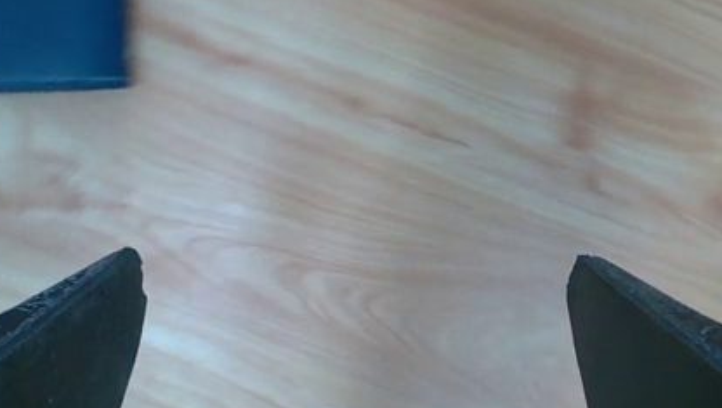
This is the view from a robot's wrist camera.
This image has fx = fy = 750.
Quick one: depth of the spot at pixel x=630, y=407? 4.6 inches.
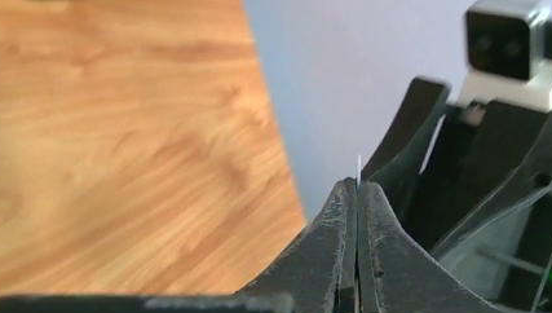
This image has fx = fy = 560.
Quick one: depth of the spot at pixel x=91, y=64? 18.0 inches.
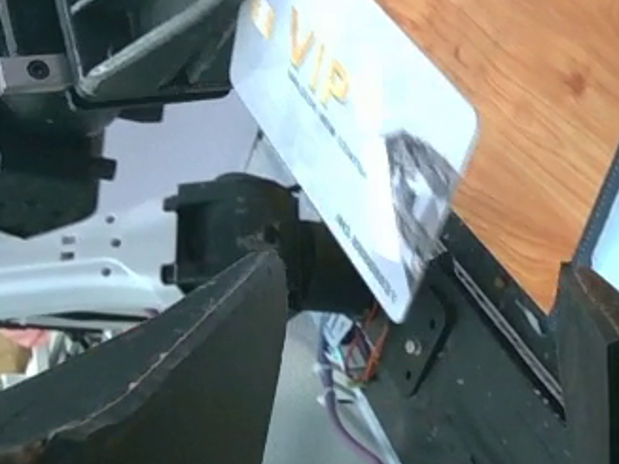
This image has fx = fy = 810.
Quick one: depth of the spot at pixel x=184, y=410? 3.7 inches.
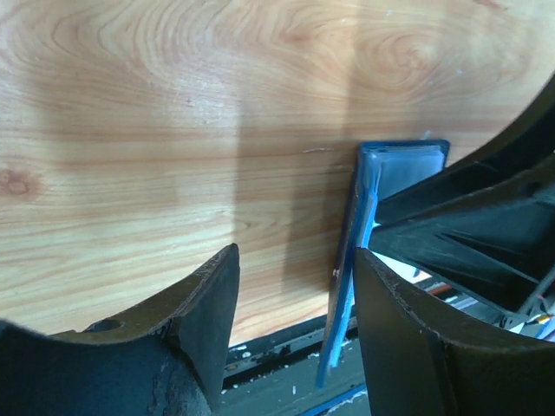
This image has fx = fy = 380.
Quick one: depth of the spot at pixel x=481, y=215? 6.4 inches.
